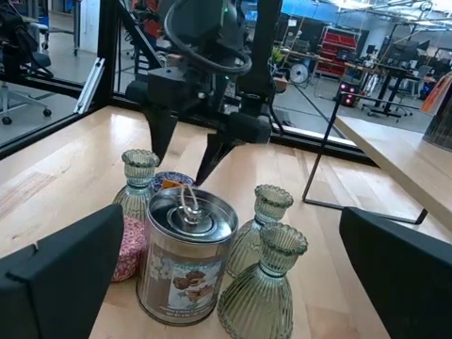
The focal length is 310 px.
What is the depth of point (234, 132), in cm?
33.6
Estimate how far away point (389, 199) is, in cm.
57.3
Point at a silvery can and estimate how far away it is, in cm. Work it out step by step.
Position in the image: (192, 217)
Edge pixels: (148, 246), (224, 268)
Apparent span = sqrt((224 - 148)^2 + (268 - 246)^2) = 79 px
Actual span: about 6.1 cm
Distance = focal length * actual span / apparent span = 310 * 6.1 / 79 = 23.9 cm
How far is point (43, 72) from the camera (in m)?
0.77
